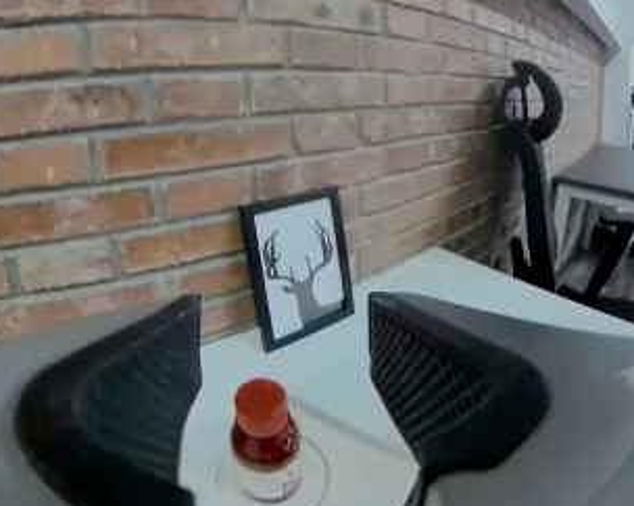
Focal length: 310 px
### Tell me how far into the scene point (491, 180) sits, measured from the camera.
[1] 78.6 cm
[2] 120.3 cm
1

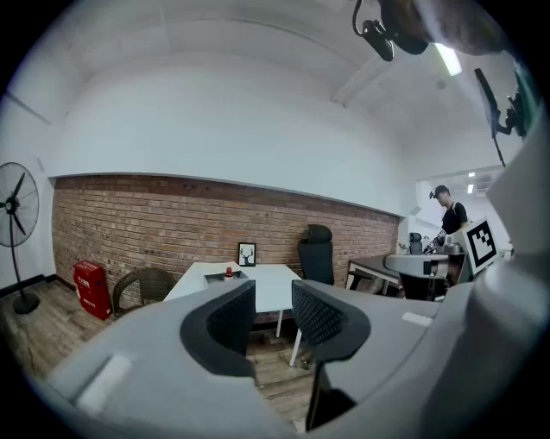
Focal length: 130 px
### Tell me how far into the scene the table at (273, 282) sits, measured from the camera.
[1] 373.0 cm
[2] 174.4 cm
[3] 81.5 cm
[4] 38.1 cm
3

